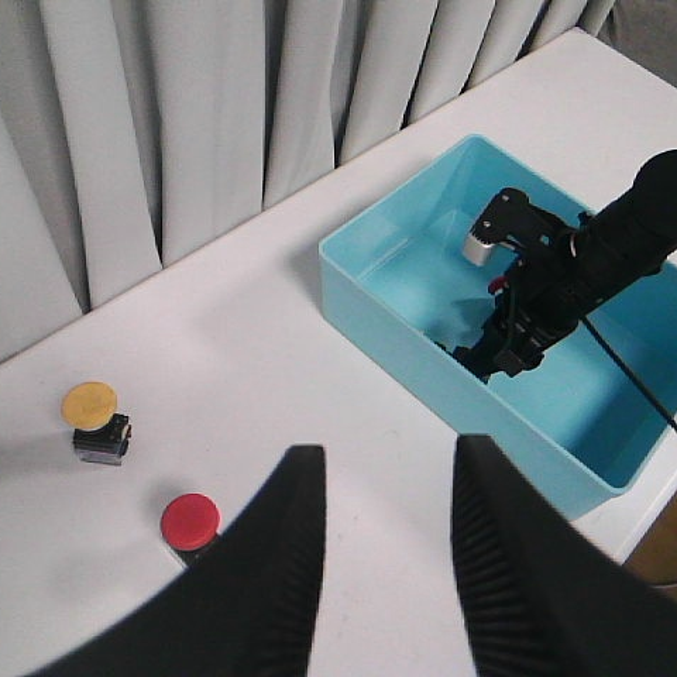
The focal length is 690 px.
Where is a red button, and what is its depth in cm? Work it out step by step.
Pixel: (189, 521)
Opposite edges: (161, 522), (219, 522)
Apparent span = 219 - 161 = 58 px
Physical span ≈ 3.8 cm
Depth = focal length × physical span / apparent span = 690 × 3.8 / 58 = 45.2 cm
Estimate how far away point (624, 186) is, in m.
0.87
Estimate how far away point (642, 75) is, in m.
1.01
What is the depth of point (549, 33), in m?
1.03
